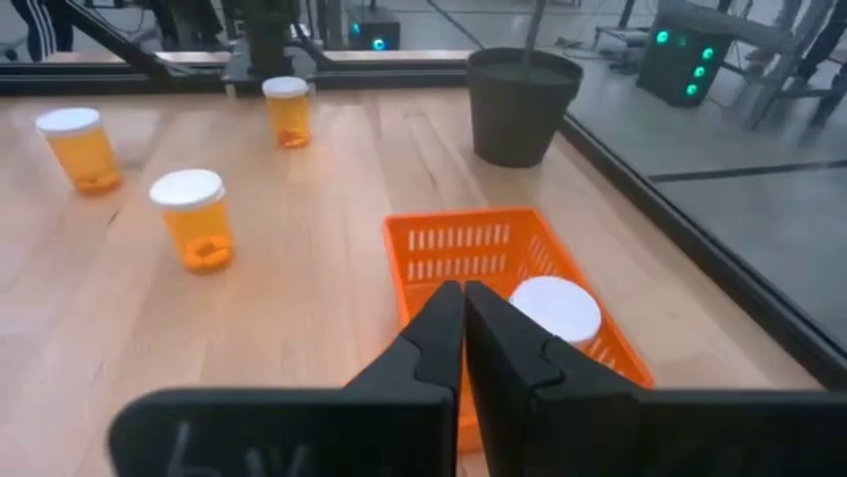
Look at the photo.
The distance between the lens and the basket at pixel column 492, row 245 is thirty-two centimetres.
The longest visible dimension of the white-capped orange bottle at pixel column 187, row 192 is seven centimetres.
Measured across, the white-capped orange bottle at pixel column 187, row 192 comes to four centimetres.
